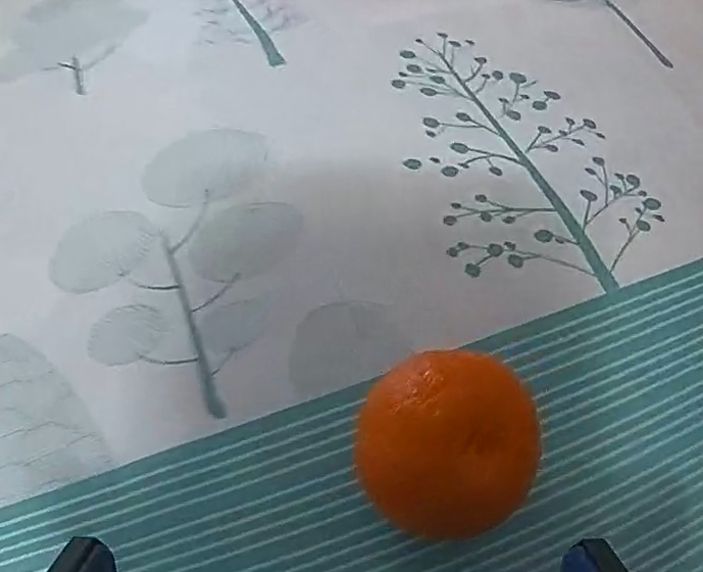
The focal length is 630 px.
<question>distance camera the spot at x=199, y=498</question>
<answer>6.2 inches.</answer>
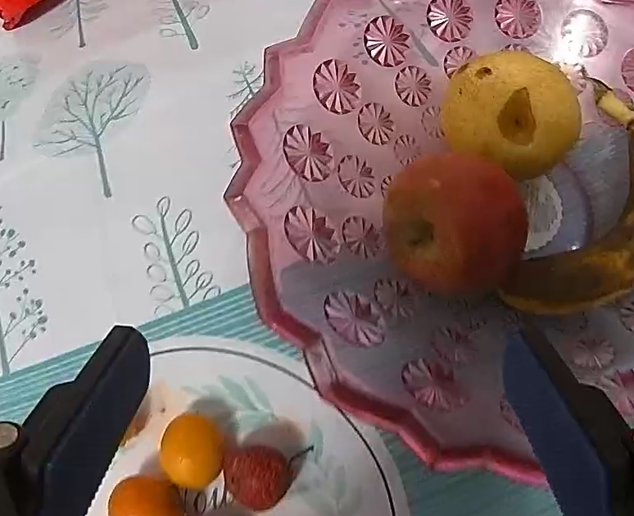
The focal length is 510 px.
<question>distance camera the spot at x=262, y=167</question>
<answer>8.5 inches.</answer>
